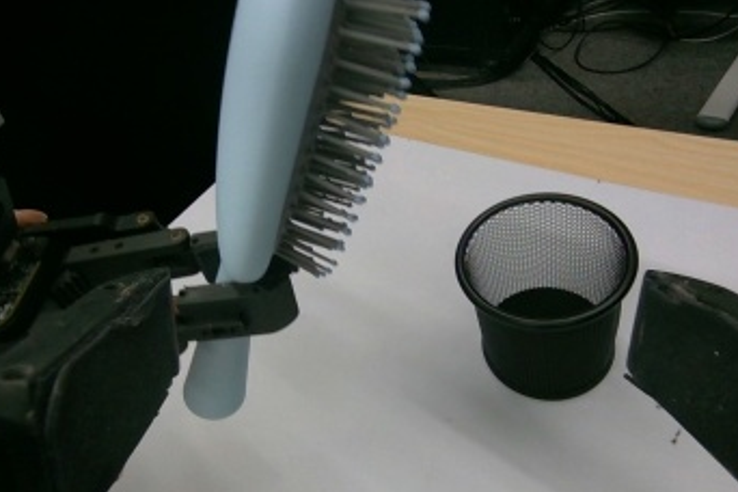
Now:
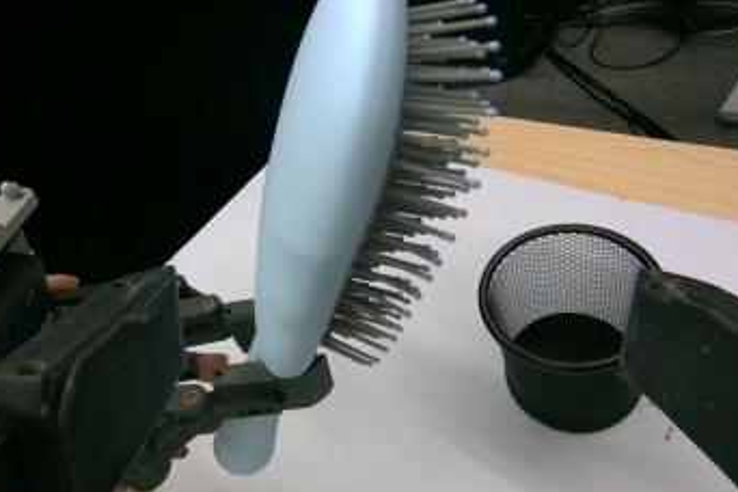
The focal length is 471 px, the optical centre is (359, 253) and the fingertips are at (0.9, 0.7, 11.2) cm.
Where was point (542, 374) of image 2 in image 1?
[515, 333]
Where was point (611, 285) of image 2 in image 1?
[590, 257]
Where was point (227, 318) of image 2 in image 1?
[195, 247]
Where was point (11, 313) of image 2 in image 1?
out of view
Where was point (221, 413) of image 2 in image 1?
[184, 334]
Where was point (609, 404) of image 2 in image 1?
[581, 368]
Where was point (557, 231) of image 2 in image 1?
[535, 199]
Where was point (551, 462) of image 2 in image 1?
[526, 433]
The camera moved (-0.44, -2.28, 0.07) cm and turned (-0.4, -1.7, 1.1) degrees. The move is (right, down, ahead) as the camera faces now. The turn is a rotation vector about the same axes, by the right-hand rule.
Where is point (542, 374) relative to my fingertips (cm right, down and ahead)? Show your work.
Match in image 1: (515, 333)
Lens distortion: small
Corrected for the turn = (515, 333) rotated by (0.4, 1.7, -1.1) degrees = (532, 327)
Shift in y = 327 - 374 = -47 px
Pixels from centre = 327 - 253 = 74 px
Depth = (focal length * move down - pixels from centre * move ahead) / shift = (471 * (-2.28) - 74 * 0.07) / (-47) = (-1073.88 - 5.18) / (-47) = -1079.06 / (-47) = 23.0 cm
Right of the camera = (x - centre x) * depth / focal length = (542 - 359) * 23.0 / 471 = 8.9 cm
Down from the camera = (y - centre y) * depth / focal length = (374 - 253) * 23.0 / 471 = 5.9 cm
From the fingertips = (right, down, depth) - fingertips = (8.9, 5.9, 23.0) - (0.9, 0.7, 11.2) = (8.0, 5.2, 11.8) cm
Between the fingers? no
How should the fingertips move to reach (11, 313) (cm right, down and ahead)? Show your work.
Match in image 1: out of view, so can't triangulate
Depth by eye: about 15.8 cm
Right of the camera: about -11.8 cm
Down from the camera: about 2.1 cm
From the fingertips = (right, down, depth) - fingertips = (-11.8, 2.1, 15.8) - (0.9, 0.7, 11.2) = (-12.7, 1.4, 4.6) cm
Between the fingers? no
